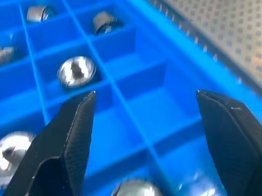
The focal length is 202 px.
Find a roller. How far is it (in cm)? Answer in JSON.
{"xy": [135, 191], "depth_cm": 10.7}
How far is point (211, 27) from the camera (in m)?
0.261
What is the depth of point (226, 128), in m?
0.074
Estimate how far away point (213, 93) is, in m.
0.093
